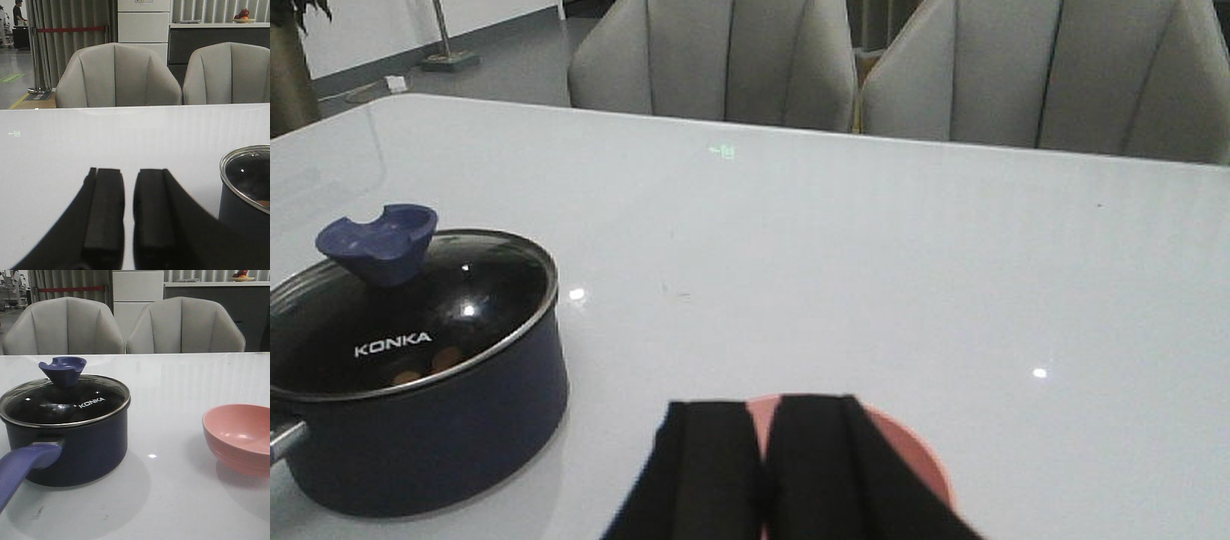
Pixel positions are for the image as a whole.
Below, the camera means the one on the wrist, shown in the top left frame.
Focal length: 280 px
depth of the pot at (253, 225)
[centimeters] About 29.7 centimeters.
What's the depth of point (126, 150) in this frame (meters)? About 0.593 meters.
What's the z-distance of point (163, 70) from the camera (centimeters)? About 110.6 centimeters.
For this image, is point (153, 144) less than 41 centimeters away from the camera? No.
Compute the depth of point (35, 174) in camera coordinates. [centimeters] About 50.2 centimeters.
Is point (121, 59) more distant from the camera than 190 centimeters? No.
